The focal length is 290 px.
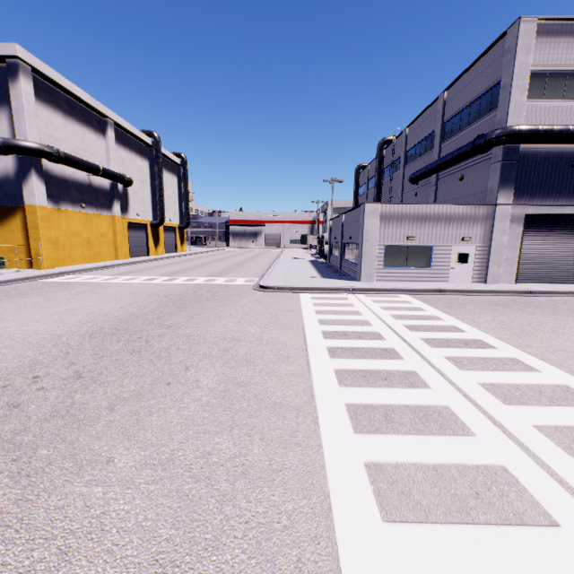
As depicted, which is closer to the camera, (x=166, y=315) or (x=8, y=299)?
(x=166, y=315)

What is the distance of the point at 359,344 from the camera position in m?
8.16

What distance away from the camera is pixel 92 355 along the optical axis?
719cm

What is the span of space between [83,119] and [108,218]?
935 cm

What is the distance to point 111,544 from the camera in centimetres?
278

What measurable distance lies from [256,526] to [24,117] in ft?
98.6

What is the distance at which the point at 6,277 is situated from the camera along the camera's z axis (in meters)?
18.4

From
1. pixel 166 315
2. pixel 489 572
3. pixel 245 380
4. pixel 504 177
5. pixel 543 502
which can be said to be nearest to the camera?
pixel 489 572

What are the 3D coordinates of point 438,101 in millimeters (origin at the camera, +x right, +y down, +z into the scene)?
(13024, -15961, 24734)

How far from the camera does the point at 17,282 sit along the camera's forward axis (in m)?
17.7

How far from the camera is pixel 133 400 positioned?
524cm

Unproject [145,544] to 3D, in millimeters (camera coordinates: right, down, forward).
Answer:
(-1372, 2504, 2787)

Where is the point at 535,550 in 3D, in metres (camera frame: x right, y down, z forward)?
(2.42, 2.55, 2.79)

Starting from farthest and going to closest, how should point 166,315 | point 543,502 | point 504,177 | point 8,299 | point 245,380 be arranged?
point 504,177, point 8,299, point 166,315, point 245,380, point 543,502

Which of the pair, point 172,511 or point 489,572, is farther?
point 172,511

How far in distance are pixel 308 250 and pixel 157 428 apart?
223ft

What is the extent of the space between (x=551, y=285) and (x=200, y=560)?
76.6 ft

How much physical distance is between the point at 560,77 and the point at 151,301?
25780 mm

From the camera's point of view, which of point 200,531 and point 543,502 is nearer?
point 200,531

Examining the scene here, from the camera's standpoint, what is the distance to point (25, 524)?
2.97 metres

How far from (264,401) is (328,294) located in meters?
10.7

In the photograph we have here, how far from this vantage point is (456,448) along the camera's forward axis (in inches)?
163

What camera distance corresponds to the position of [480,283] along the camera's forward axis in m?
18.4
